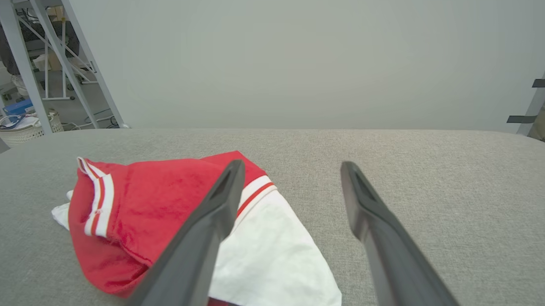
the spot at pixel (421, 291) distance from lens ... 55 millimeters.
the spot at pixel (285, 168) observed depth ... 332 millimeters.
depth at the spot at pixel (99, 190) ... 223 millimeters.
the spot at pixel (254, 111) depth (from camera) ... 698 millimeters.
sensor-to-spot at pixel (337, 249) distance ... 222 millimeters.
the spot at pixel (297, 168)/the spot at pixel (21, 132) closer to camera ... The spot at pixel (297, 168).
distance from the spot at pixel (285, 168) to the spot at pixel (337, 249) ... 136 millimeters.
the spot at pixel (297, 168) ↔ the spot at pixel (99, 190) distance ... 219 millimeters.
